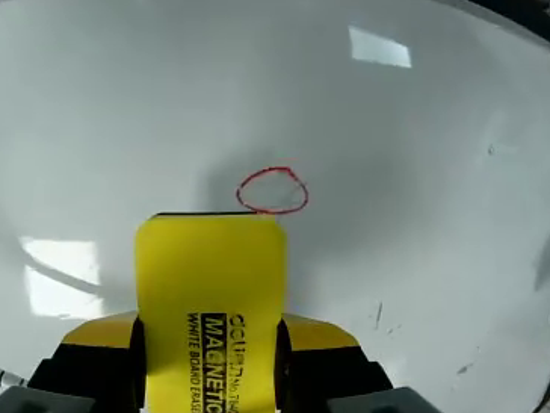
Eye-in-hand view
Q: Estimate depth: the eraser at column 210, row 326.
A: I'd estimate 3.6 in.
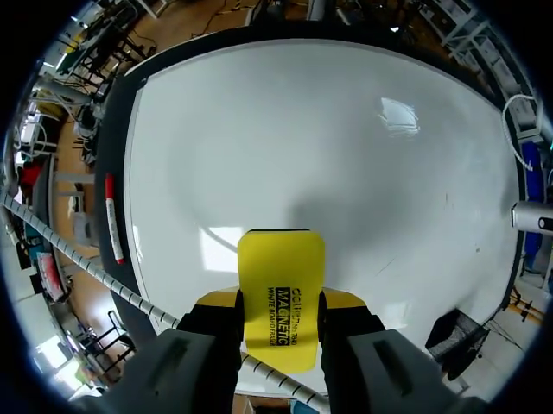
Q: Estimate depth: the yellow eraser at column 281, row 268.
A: I'd estimate 3.6 in.
